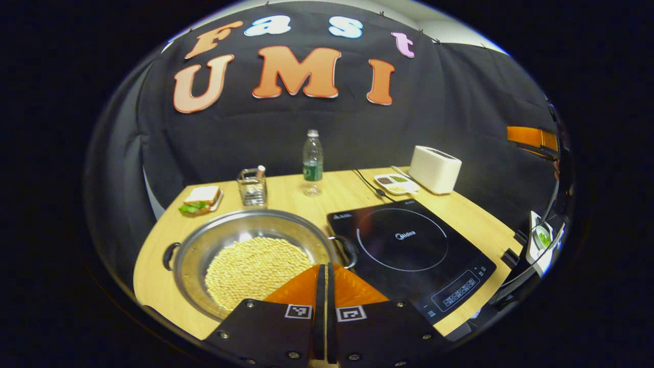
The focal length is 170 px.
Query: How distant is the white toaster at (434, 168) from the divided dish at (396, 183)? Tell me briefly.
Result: Just about 163mm.
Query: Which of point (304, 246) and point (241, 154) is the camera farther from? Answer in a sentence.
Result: It would be point (241, 154).
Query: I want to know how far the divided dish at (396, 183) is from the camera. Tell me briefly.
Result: Close to 567mm.
